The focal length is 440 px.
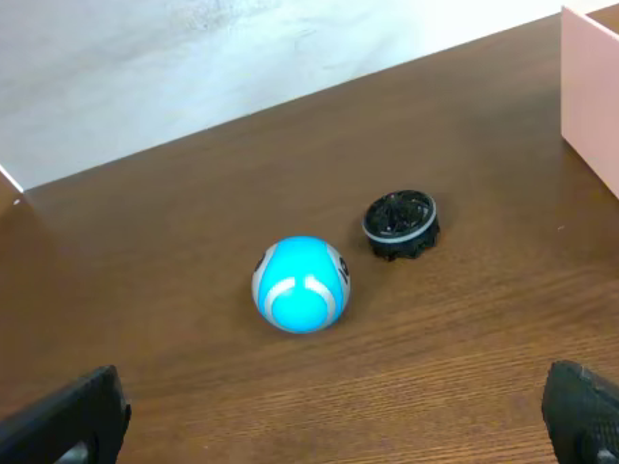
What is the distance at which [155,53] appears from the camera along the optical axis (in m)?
0.565

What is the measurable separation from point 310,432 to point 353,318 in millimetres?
75

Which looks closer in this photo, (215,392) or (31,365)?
(215,392)

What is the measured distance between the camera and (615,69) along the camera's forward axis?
0.761 feet

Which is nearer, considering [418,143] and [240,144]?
[418,143]

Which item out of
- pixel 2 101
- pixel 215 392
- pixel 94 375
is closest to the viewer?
pixel 94 375

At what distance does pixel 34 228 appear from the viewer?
58.0 centimetres

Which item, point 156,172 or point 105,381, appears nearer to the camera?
point 105,381

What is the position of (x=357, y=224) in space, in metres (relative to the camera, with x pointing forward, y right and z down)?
(0.350, 0.039, -0.006)

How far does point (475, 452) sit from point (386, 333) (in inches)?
3.30

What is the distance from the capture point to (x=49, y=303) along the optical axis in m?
0.431

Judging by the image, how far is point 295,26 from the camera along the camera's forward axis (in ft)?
1.753

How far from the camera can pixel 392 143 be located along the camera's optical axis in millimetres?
422

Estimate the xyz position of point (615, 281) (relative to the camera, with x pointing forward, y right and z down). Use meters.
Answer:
(0.230, 0.168, 0.027)

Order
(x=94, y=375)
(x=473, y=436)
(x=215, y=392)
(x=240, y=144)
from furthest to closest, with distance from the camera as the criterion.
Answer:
(x=240, y=144), (x=215, y=392), (x=473, y=436), (x=94, y=375)

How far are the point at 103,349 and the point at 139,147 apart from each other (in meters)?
0.378

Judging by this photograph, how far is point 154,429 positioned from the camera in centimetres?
27.6

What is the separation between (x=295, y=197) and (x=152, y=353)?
0.586 ft

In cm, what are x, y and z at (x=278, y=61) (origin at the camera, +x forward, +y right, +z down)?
(56.2, -3.8, -21.6)

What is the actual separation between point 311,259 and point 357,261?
7.3 cm

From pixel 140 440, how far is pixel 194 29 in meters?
0.462

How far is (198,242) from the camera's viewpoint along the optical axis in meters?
0.417

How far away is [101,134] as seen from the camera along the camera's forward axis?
2.105 feet
